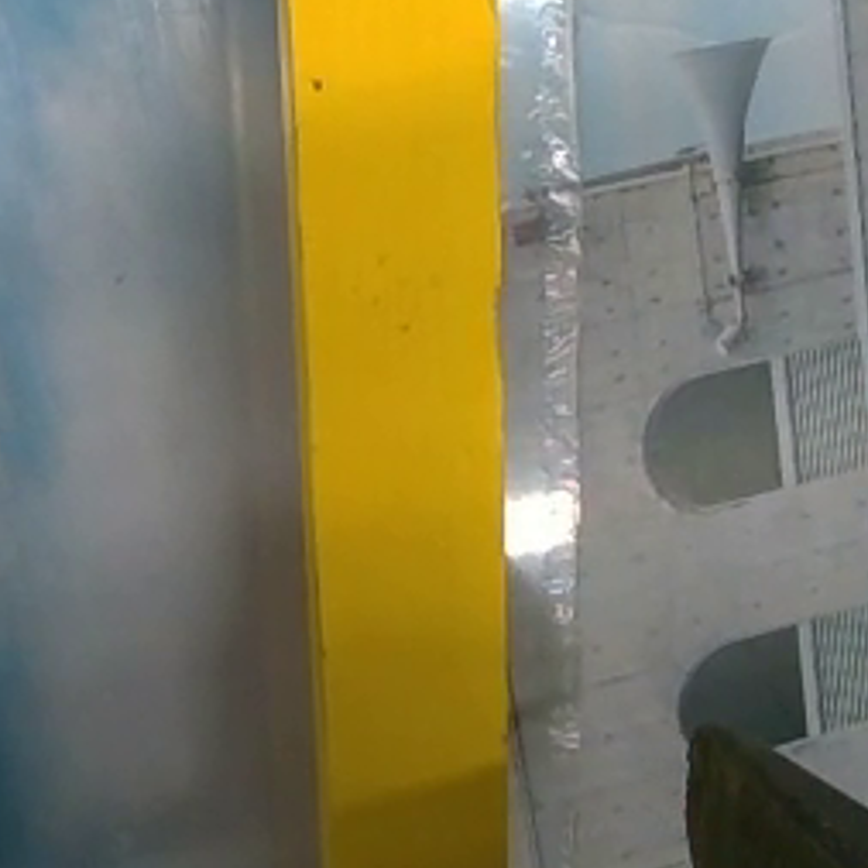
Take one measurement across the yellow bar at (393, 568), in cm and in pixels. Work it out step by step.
True size ~ 2.1 cm
Endpoints: (315, 570), (503, 567)
Size in the image = sqrt((503 - 315)**2 + (570 - 567)**2) = 188 px
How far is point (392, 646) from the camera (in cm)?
14.4
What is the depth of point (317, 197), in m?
0.130
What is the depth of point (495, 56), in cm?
13.2
